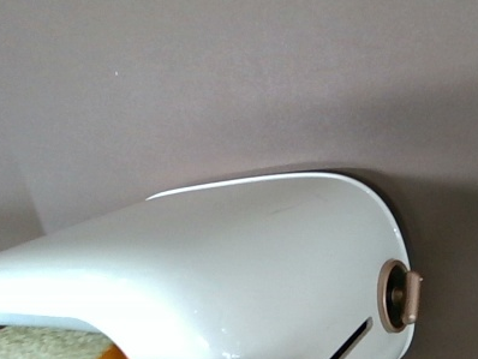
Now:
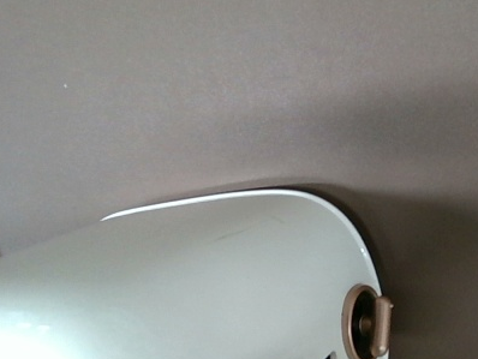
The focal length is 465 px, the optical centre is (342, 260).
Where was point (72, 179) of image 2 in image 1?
[118, 161]
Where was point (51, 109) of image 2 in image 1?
[101, 95]
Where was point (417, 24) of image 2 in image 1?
[452, 24]
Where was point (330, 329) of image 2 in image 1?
[368, 297]
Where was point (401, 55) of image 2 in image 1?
[436, 52]
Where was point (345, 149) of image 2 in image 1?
[380, 137]
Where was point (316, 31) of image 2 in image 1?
[358, 28]
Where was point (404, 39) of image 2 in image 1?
[439, 37]
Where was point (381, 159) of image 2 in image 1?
[414, 146]
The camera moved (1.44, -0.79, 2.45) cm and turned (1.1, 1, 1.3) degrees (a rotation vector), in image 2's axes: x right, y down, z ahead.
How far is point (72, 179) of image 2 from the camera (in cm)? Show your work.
Match in image 1: (118, 161)
Lens distortion: small
With the camera's turn undone = (118, 161) rotated by (-1.1, -1, -1.3) degrees = (107, 175)
Shift in x = 107 − 72 = 35 px
Pixels from centre = 107 − 342 = -235 px
Depth = (focal length × move right − pixels from centre × move ahead) ÷ shift = (465 × 1.44 − (-235) × 2.45) ÷ 35 = (669.6 − (-575.75)) ÷ 35 = 1245.35 ÷ 35 = 35.6 cm
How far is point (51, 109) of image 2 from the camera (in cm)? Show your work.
Match in image 1: (101, 95)
Lens distortion: small
With the camera's turn undone = (101, 95) rotated by (-1.1, -1, -1.3) degrees = (89, 109)
Shift in x = 89 − 51 = 38 px
Pixels from centre = 89 − 342 = -253 px
Depth = (focal length × move right − pixels from centre × move ahead) ÷ shift = (465 × 1.44 − (-253) × 2.45) ÷ 38 = (669.6 − (-619.85)) ÷ 38 = 1289.45 ÷ 38 = 33.9 cm
